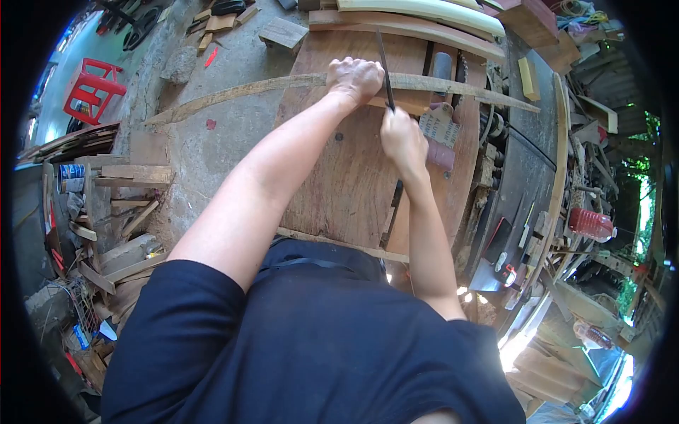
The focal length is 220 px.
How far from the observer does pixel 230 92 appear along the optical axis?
31.5 centimetres

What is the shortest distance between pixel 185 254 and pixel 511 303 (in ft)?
3.08

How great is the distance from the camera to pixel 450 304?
276 millimetres

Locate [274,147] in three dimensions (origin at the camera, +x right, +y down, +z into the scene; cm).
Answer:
(-7.2, -6.7, 20.3)

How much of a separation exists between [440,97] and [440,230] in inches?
13.08

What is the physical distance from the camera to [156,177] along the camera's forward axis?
1.01 metres

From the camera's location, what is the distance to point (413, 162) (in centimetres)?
29.9

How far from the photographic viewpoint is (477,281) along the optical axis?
0.60m

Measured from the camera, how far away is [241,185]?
16.9cm

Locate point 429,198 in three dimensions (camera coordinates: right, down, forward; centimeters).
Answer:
(12.2, -2.2, 30.1)

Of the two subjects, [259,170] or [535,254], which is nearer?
[259,170]

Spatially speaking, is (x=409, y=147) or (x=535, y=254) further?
(x=535, y=254)

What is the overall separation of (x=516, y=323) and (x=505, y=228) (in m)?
0.90

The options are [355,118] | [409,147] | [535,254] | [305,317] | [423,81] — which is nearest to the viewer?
[305,317]

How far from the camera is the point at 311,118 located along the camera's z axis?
0.823ft

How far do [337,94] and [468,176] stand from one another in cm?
36.0

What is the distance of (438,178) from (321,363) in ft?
1.46

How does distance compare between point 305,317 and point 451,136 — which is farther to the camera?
point 451,136

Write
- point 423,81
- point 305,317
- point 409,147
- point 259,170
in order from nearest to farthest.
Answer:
point 305,317 → point 259,170 → point 409,147 → point 423,81

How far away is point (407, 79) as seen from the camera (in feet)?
1.13

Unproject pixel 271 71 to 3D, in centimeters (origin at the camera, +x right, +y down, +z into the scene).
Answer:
(-47.4, -90.4, 110.1)

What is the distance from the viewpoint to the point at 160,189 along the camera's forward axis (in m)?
1.08

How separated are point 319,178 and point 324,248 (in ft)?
0.46
